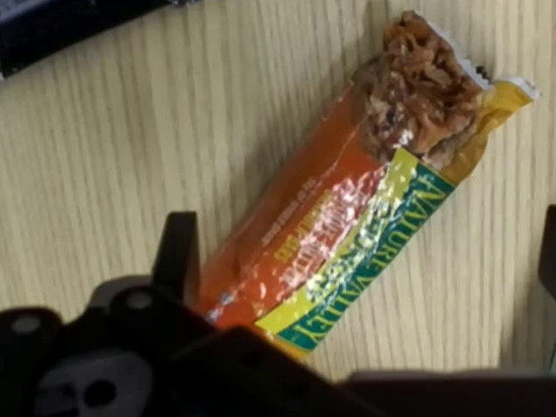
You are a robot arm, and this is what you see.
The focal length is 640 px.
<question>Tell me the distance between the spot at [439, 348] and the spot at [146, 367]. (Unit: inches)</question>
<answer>5.8 in</answer>
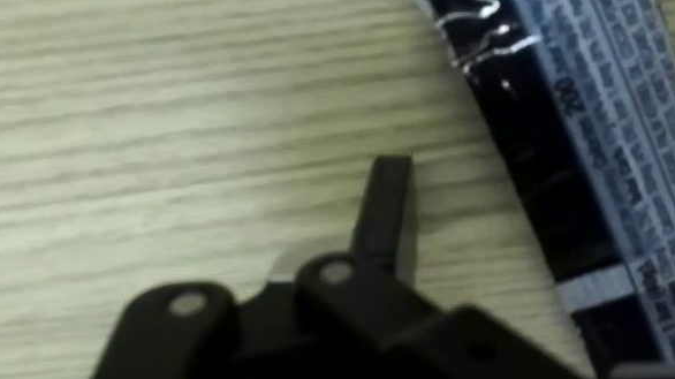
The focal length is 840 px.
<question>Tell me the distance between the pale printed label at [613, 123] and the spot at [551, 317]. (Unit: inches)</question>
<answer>1.9 in</answer>
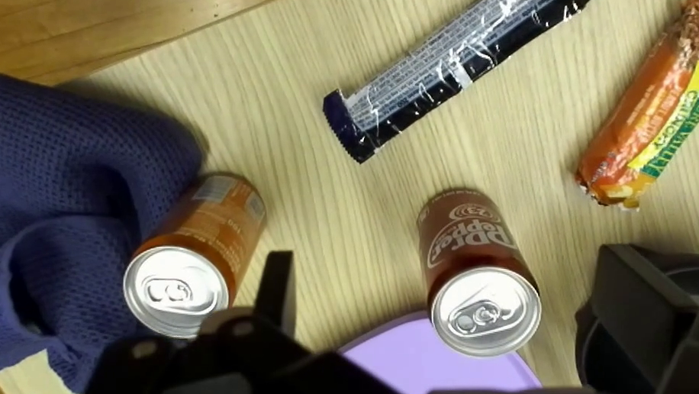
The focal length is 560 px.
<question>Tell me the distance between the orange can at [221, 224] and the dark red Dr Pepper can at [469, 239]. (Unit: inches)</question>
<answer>5.2 in</answer>
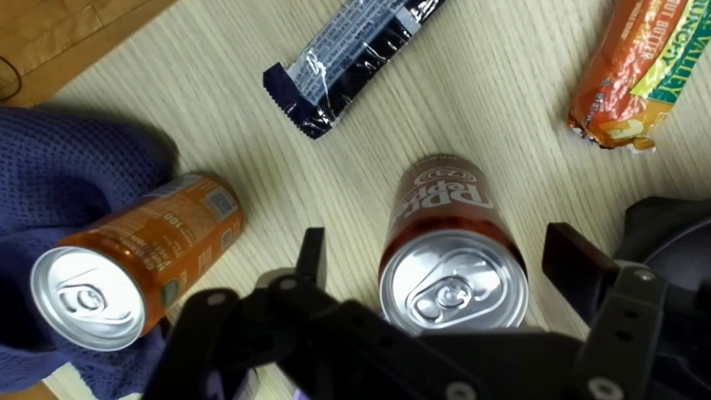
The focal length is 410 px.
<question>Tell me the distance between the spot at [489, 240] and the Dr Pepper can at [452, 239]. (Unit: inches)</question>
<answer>0.5 in</answer>
